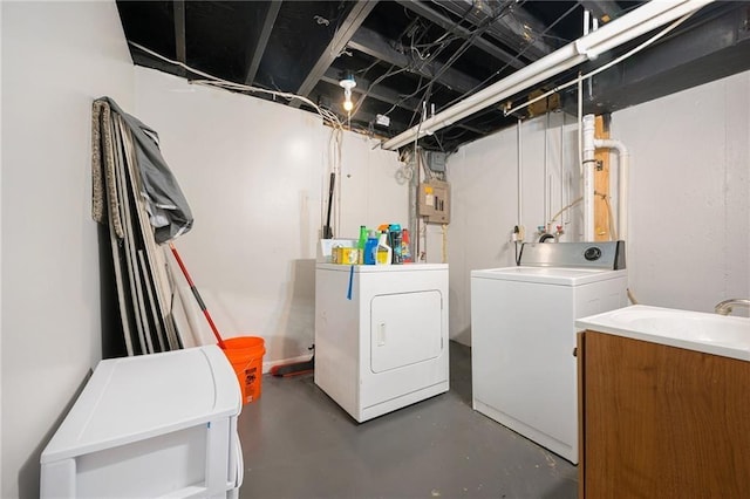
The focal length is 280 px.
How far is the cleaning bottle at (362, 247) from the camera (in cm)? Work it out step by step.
Endpoints: (364, 225), (358, 264)
Real size ≈ 27.8 cm
Size in pixels = √((364 − 358)² + (264 − 225)²) = 39 px
Depth = focal length × real size ÷ size in pixels = 280 × 27.8 ÷ 39 = 199.6 cm
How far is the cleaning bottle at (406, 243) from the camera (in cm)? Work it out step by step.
Endpoints: (405, 228), (406, 263)
Real size ≈ 26.6 cm
Size in pixels = √((406 − 405)² + (263 − 228)²) = 35 px
Depth = focal length × real size ÷ size in pixels = 280 × 26.6 ÷ 35 = 212.8 cm
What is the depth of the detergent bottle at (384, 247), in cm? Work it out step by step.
Endpoints: (385, 230), (383, 265)
Real size ≈ 23.7 cm
Size in pixels = √((385 − 383)² + (265 − 230)²) = 35 px
Depth = focal length × real size ÷ size in pixels = 280 × 23.7 ÷ 35 = 189.6 cm
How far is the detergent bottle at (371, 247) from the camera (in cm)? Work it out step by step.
Endpoints: (372, 230), (368, 264)
Real size ≈ 23.1 cm
Size in pixels = √((372 − 368)² + (264 − 230)²) = 34 px
Depth = focal length × real size ÷ size in pixels = 280 × 23.1 ÷ 34 = 190.2 cm
